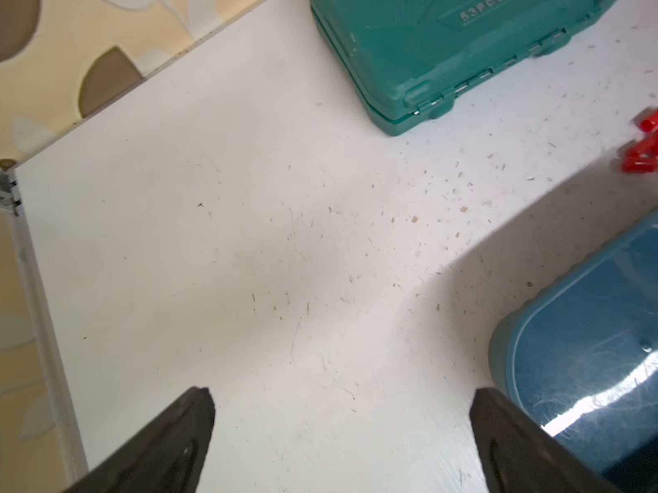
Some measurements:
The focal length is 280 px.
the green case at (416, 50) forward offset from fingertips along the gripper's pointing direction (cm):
21.1
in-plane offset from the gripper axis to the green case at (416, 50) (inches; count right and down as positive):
(+2.5, -4.7)
